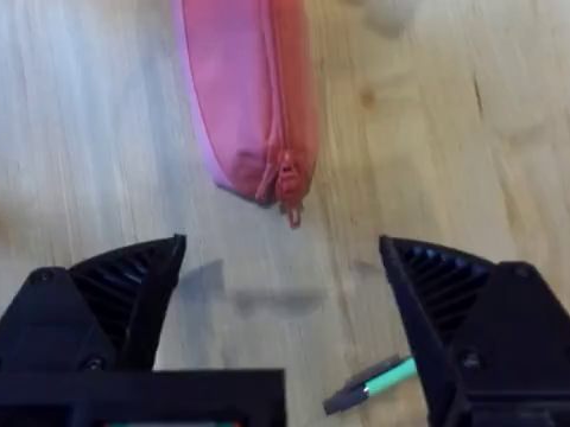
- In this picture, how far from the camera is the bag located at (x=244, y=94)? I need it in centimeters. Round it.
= 25
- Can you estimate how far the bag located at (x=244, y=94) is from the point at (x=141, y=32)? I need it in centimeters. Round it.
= 14
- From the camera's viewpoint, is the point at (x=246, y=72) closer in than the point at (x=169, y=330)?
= Yes.
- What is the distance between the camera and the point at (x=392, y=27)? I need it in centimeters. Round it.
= 34
